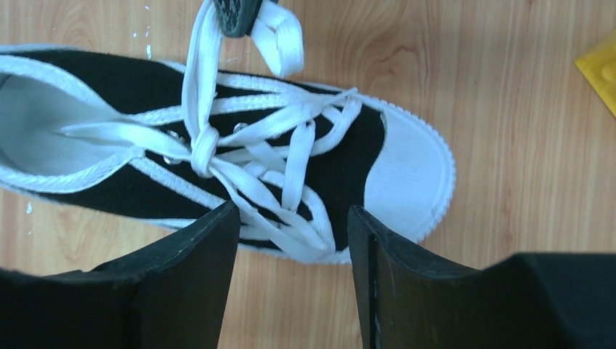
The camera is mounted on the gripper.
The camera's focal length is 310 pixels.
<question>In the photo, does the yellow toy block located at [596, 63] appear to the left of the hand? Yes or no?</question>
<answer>No.</answer>
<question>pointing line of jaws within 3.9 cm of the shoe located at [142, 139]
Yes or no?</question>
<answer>No.</answer>
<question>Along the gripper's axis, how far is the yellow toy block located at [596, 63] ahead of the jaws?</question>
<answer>8.2 cm.</answer>
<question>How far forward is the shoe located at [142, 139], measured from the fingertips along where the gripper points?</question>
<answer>1.5 cm.</answer>
